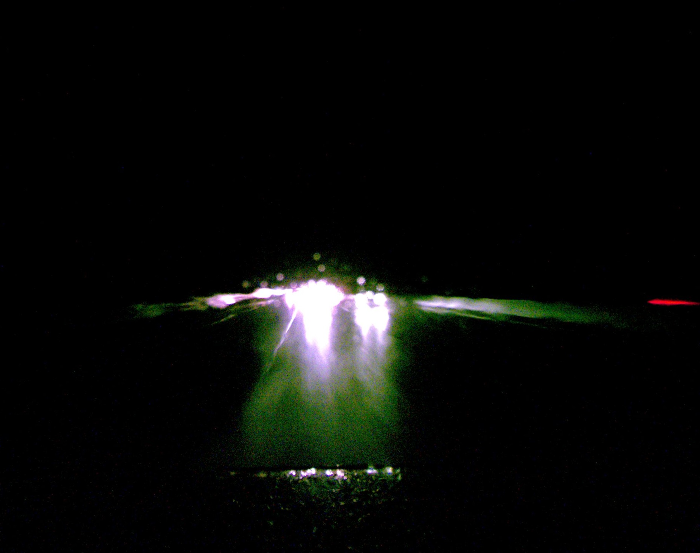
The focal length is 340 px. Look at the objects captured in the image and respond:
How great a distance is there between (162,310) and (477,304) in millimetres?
16502

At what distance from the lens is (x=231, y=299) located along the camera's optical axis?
35159 mm

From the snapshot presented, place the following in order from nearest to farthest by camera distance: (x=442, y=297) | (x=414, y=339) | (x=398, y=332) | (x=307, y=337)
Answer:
(x=414, y=339)
(x=307, y=337)
(x=398, y=332)
(x=442, y=297)

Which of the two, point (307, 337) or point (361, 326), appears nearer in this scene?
point (307, 337)

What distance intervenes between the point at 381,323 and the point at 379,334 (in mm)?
3835

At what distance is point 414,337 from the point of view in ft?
36.9

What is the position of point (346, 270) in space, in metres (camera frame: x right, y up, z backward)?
(-0.05, 0.07, -3.90)

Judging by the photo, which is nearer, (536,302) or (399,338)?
(399,338)

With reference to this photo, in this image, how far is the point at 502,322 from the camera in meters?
15.1

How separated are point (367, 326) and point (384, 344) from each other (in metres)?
4.42

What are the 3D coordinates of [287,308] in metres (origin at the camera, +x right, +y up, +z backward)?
(-5.50, -2.77, -29.94)

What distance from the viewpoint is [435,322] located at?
15694mm

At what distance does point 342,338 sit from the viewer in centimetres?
1141

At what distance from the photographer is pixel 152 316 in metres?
16.7

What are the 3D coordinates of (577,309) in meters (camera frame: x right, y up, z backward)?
(6.86, -1.02, -11.54)

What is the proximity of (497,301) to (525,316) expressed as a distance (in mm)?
2165

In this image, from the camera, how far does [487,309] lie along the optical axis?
16667 millimetres

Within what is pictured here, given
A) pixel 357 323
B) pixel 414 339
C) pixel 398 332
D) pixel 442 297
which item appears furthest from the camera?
pixel 442 297

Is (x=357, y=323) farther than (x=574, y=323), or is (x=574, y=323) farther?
(x=357, y=323)

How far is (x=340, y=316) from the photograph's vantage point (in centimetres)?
2011

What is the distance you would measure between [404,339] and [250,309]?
64.0 ft

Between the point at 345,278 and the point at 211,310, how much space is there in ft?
86.7

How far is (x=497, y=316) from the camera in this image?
618 inches
